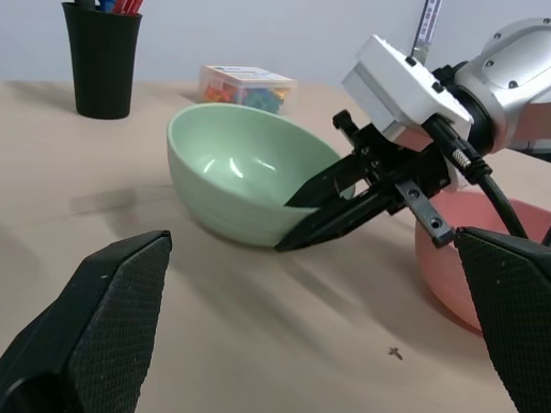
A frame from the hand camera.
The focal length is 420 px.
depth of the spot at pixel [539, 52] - 0.223 m
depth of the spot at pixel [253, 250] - 0.297 m
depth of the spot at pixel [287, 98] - 0.657 m
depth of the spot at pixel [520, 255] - 0.077 m
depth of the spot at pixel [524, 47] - 0.227 m
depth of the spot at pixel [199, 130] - 0.329 m
